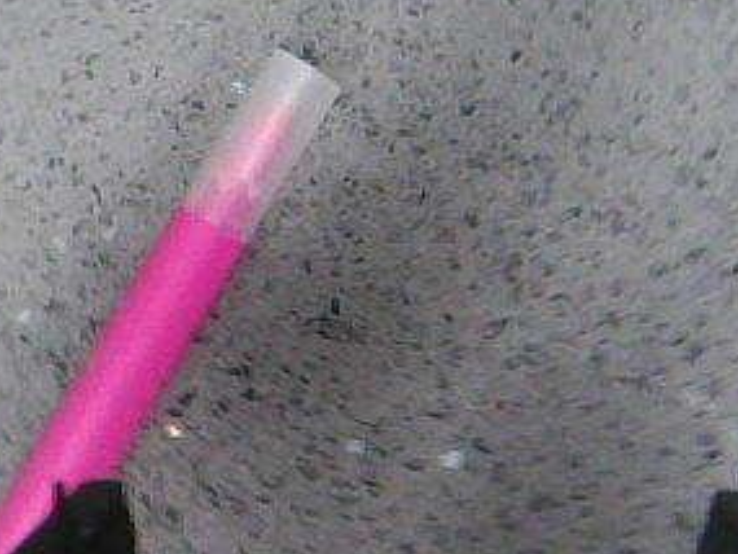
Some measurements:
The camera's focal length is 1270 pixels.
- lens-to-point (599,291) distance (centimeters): 24
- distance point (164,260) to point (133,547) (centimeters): 13
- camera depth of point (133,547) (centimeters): 11
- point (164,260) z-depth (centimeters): 24
